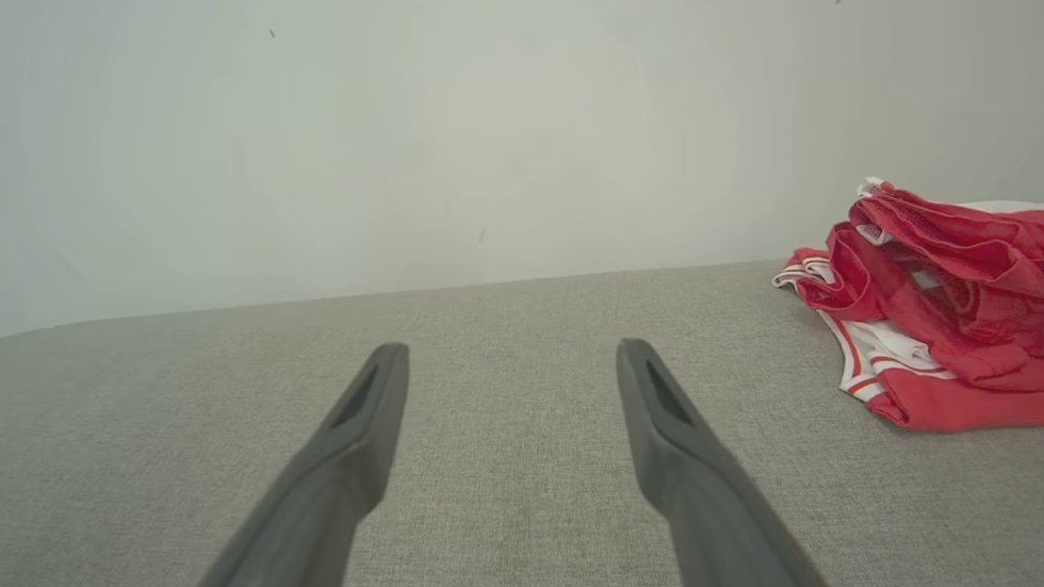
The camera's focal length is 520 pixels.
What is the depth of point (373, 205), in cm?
63.3
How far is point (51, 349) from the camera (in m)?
0.429
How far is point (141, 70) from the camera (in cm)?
58.1
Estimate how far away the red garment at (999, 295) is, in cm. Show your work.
Physical size ≈ 10.4 cm
Edges: (999, 214), (999, 424)
Size in pixels = 424 − 214 = 210 px
Depth = focal length × physical size ÷ size in pixels = 520 × 10.4 ÷ 210 = 25.8 cm
